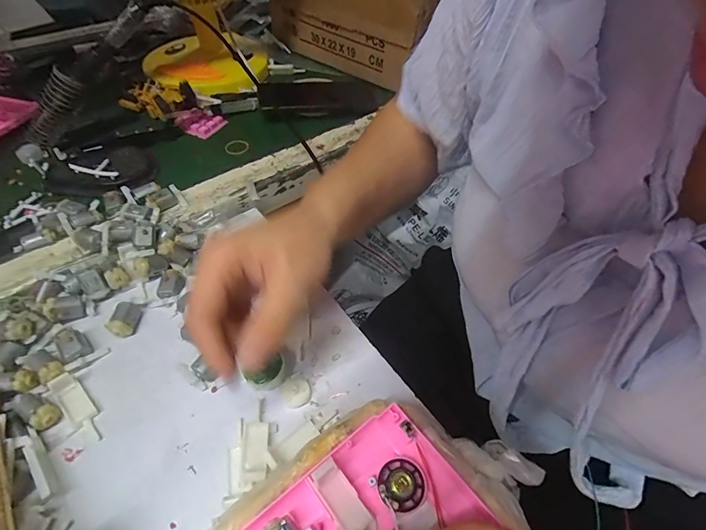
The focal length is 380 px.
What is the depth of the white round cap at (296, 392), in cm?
30.0
